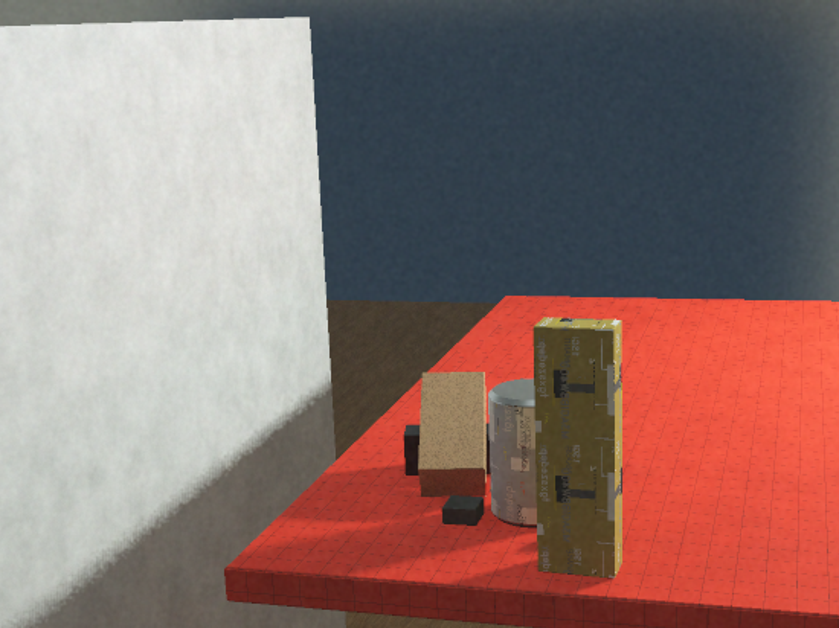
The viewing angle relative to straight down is 78°.
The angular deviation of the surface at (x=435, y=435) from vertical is 56°.
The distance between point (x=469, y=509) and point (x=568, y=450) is 6.1 inches.
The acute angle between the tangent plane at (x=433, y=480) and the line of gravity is 34°.
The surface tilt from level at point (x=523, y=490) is 90°.
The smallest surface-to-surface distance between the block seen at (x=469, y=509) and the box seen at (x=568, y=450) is 3.4 inches.
